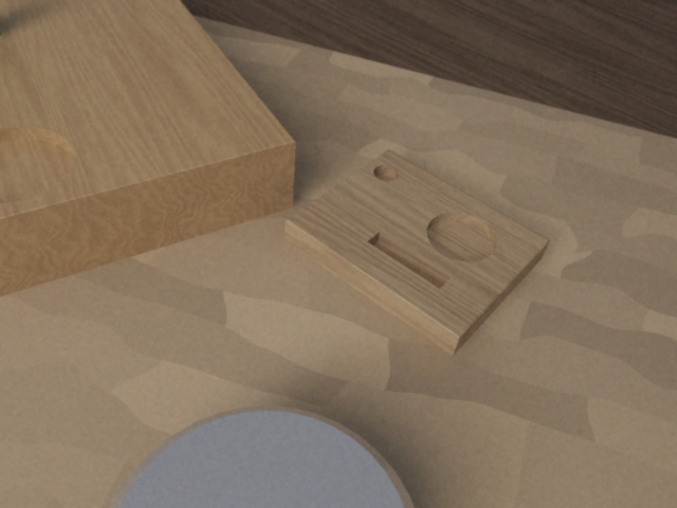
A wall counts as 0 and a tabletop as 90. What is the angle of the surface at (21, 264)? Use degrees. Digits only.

0

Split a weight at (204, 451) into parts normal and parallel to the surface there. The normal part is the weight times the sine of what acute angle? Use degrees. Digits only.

90

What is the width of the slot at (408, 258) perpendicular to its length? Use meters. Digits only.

0.009

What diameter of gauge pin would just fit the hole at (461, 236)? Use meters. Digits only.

0.031

